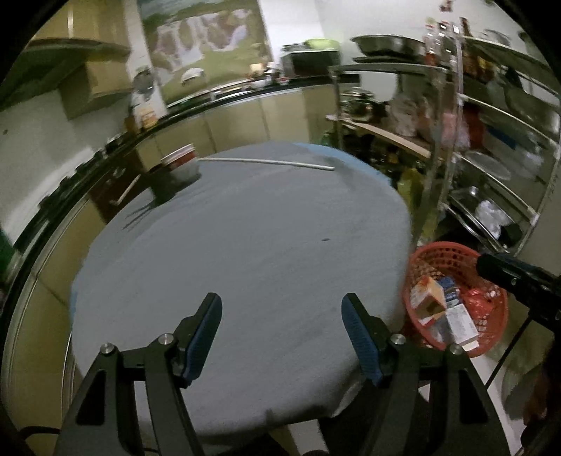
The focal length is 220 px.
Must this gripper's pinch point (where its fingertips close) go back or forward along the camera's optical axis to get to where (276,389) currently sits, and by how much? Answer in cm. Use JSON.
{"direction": "forward", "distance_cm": 5.4}

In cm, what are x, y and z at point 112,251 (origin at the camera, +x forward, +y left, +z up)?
(43.5, 42.9, -2.7)

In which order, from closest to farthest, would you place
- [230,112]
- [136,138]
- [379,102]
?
[379,102] → [136,138] → [230,112]

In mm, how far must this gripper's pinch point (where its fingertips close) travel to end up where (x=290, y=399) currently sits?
131

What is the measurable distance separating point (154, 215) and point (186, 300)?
0.337 metres

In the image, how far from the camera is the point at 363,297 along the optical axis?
0.799 feet

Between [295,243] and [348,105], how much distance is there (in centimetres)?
88.7

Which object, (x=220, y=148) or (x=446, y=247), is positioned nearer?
(x=446, y=247)

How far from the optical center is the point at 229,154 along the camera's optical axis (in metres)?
0.725

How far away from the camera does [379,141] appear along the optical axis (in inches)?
36.97

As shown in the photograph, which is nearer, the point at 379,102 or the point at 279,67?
the point at 379,102

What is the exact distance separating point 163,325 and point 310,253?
240 millimetres

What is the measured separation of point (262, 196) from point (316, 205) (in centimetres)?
12.5

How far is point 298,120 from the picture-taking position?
4.738 feet

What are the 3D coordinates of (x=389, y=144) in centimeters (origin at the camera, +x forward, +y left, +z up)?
(91.8, -55.4, 48.9)

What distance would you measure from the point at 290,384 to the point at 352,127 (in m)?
1.266

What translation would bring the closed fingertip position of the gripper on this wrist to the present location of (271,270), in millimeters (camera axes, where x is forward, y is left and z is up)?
(171, 11, -6)

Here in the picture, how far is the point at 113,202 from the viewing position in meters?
0.759

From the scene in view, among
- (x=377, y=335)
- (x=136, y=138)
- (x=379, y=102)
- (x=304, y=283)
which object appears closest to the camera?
(x=377, y=335)

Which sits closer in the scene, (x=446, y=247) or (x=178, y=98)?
(x=446, y=247)

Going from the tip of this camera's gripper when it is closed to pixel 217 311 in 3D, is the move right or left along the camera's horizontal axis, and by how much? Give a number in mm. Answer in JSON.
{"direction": "left", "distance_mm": 32}

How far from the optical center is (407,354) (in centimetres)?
6.3

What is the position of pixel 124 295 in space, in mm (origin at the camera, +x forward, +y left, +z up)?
(315, 286, -101)

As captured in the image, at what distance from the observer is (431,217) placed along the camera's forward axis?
616mm

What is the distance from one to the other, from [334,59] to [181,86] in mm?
1348

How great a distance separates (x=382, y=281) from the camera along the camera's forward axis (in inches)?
9.97

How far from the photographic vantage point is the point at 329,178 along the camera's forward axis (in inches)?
18.04
